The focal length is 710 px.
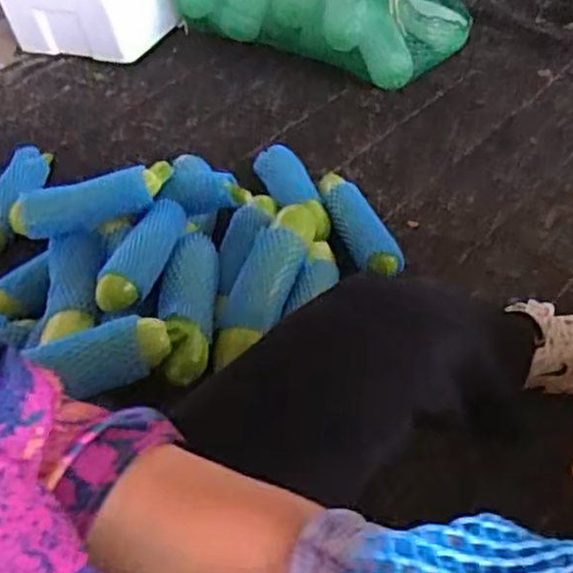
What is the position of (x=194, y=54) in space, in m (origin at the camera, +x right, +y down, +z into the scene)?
(-0.175, -0.445, 1.342)

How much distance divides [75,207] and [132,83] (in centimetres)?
43.8

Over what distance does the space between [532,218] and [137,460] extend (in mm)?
807

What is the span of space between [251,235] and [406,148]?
1.140 feet

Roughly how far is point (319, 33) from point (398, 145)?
289 mm

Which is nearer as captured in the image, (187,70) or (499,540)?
(499,540)

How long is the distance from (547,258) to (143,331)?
0.558 m

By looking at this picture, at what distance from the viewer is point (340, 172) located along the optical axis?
1146mm

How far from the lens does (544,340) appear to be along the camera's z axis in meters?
0.809

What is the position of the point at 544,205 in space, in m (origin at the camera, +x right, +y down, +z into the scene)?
(0.393, -0.123, 1.048)

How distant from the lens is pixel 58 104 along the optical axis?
1322mm

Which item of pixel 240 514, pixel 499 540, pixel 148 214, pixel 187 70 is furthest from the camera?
pixel 187 70

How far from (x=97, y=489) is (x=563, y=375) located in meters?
0.611

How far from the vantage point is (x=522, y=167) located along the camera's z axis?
42.84 inches

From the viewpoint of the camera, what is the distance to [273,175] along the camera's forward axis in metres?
1.116

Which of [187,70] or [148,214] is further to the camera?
[187,70]

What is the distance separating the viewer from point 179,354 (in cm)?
85.6

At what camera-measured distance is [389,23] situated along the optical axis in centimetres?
121.6

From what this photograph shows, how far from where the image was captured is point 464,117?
46.50 inches

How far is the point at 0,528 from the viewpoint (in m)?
0.300

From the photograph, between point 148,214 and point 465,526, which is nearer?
point 465,526

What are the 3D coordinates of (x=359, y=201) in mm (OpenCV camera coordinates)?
(112, -130, 1070)

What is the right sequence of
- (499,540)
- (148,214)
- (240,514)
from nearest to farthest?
(499,540), (240,514), (148,214)
